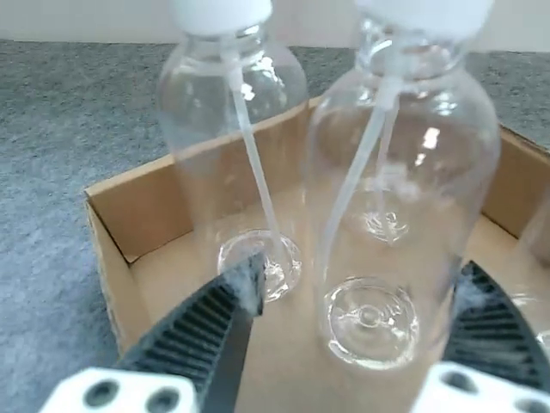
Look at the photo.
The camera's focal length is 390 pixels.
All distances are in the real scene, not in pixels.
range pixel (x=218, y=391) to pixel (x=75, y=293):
4 inches
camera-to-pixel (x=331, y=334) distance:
6 inches
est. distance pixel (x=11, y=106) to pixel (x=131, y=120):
4 inches
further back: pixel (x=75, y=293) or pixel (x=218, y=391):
Pixel (x=75, y=293)
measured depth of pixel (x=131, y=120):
11 inches
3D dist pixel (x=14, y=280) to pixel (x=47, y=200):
2 inches
